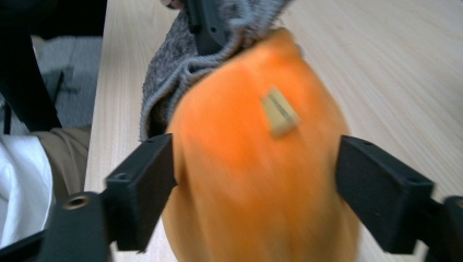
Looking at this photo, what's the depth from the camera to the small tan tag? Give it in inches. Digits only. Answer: 4.1
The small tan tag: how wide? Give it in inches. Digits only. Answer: 0.4
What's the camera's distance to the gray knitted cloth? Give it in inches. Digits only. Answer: 5.4
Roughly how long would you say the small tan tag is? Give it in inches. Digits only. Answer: 0.7
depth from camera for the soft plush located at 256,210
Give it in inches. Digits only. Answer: 3.8
